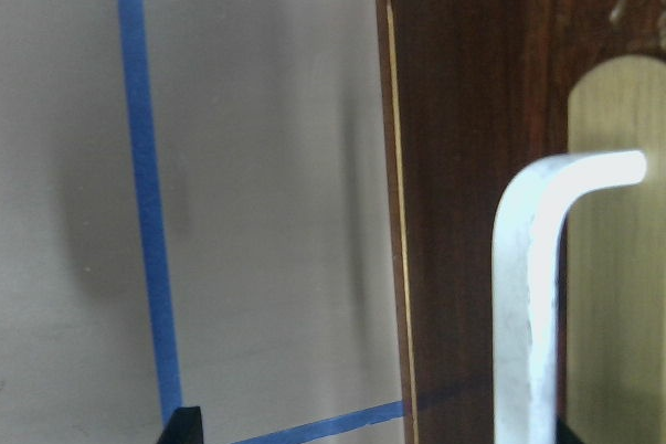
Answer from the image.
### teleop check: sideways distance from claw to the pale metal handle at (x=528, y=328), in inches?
Right: 1.5in.

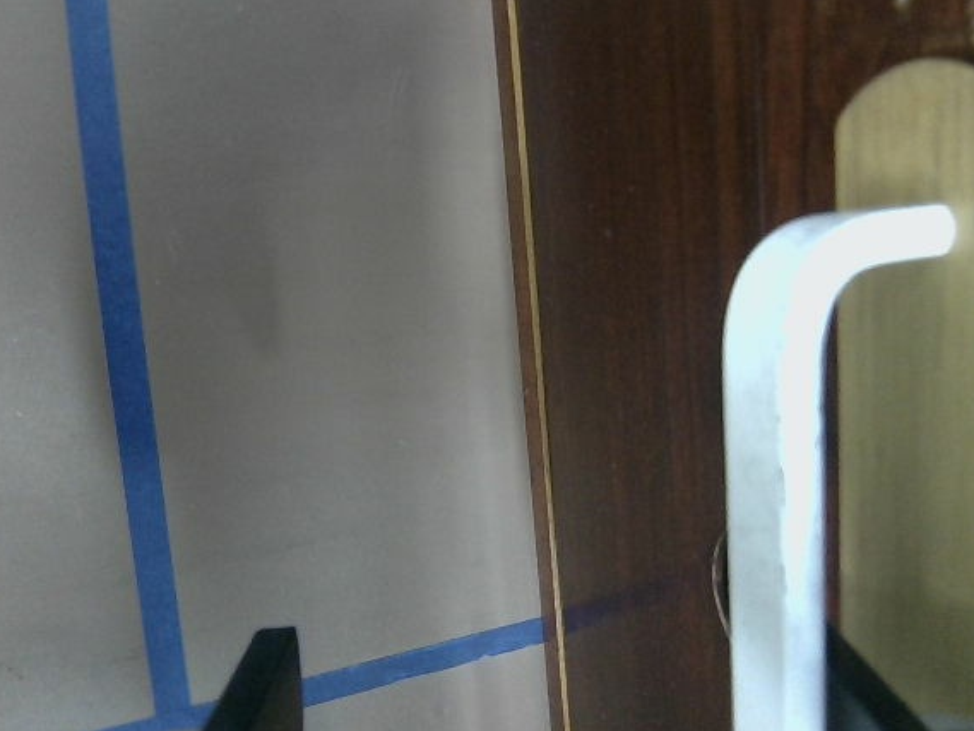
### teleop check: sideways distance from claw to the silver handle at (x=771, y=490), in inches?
Right: 1.1in.

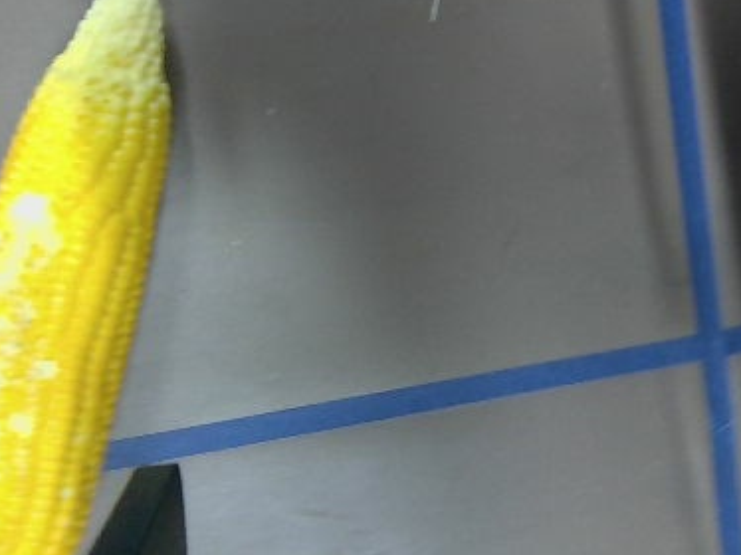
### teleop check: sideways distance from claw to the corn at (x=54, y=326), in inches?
Left: 4.2in.

